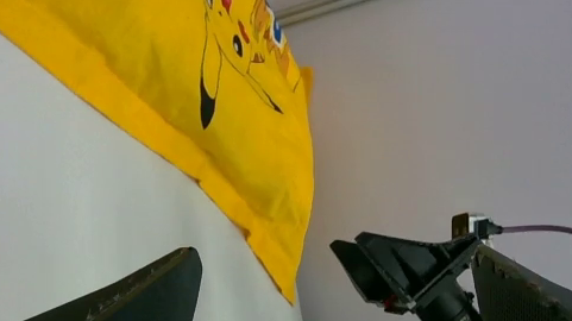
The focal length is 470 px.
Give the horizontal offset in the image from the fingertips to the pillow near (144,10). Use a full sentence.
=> Seen from the wrist camera, the pillow is offset from the fingertips by 18 cm to the left.
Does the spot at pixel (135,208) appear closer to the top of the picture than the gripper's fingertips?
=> Yes.
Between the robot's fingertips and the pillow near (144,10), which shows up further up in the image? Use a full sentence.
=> The pillow near (144,10) is further up in the image.
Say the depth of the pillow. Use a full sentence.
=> The pillow has a depth from the camera of 44 cm.
